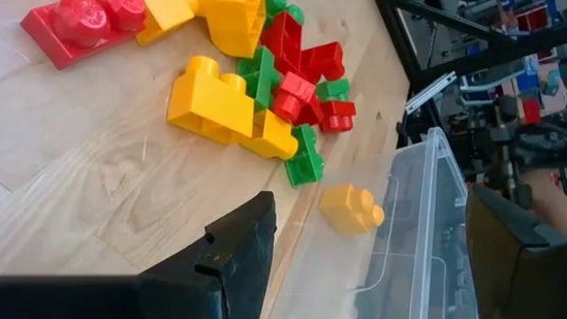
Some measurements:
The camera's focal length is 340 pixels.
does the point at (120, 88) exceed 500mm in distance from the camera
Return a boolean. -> false
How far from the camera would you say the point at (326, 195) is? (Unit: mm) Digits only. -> 418
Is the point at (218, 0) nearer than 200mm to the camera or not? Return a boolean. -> false
